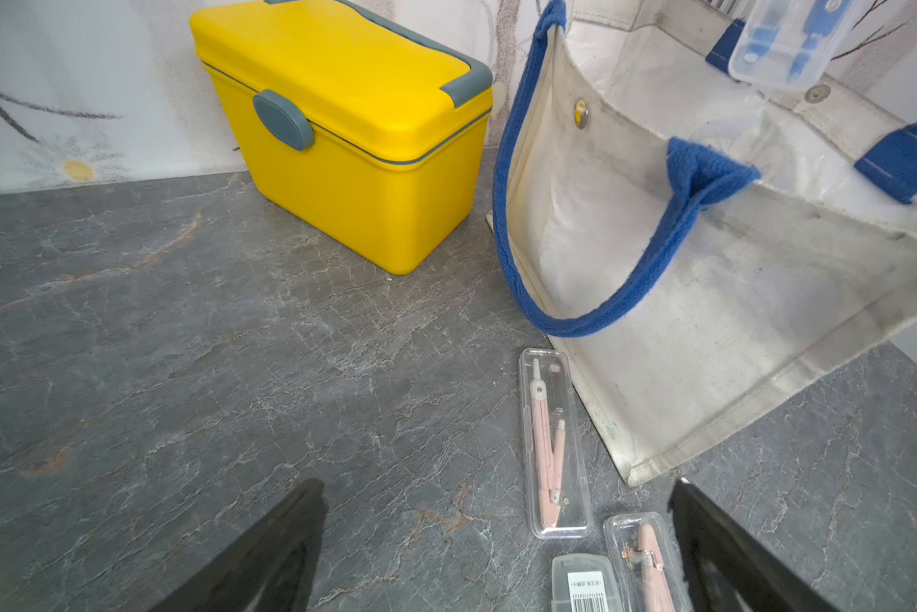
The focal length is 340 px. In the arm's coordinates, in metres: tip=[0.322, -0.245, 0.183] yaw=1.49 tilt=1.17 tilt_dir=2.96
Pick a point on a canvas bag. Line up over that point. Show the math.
Canvas bag: at (807, 264)
Spot straight below the gripper: (441, 558)
Error right in the picture ≈ 0.122 m
Error up in the picture ≈ 0.078 m
Picture right, in the arm's axes = (cos(yaw), sin(yaw)) = (cos(1.49), sin(1.49)) = (0.081, 0.997)
Picture up, in the arm's axes = (-sin(yaw), cos(yaw)) = (-0.997, 0.081)
Move = error right * picture right + error up * picture up = 0.122 * (0.081, 0.997) + 0.078 * (-0.997, 0.081) = (-0.068, 0.128) m
Target = tip + move = (0.322, -0.245) + (-0.068, 0.128) = (0.254, -0.117) m
Length of the move = sqrt((-0.068)^2 + 0.128^2) = 0.145 m
Already lined up (within 0.02 m)? 0.145 >= 0.02, so no
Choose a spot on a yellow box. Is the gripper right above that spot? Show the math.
Yellow box: at (358, 106)
Spot straight below the gripper: (441, 558)
Error right in the picture ≈ -0.093 m
Error up in the picture ≈ 0.224 m
Picture right, in the arm's axes = (cos(yaw), sin(yaw)) = (cos(1.49), sin(1.49)) = (0.081, 0.997)
Picture up, in the arm's axes = (-sin(yaw), cos(yaw)) = (-0.997, 0.081)
Move = error right * picture right + error up * picture up = -0.093 * (0.081, 0.997) + 0.224 * (-0.997, 0.081) = (-0.231, -0.075) m
Target = tip + move = (0.322, -0.245) + (-0.231, -0.075) = (0.091, -0.320) m
Length of the move = sqrt((-0.231)^2 + (-0.075)^2) = 0.243 m
Lined up (within 0.02 m)? 0.243 >= 0.02, so no
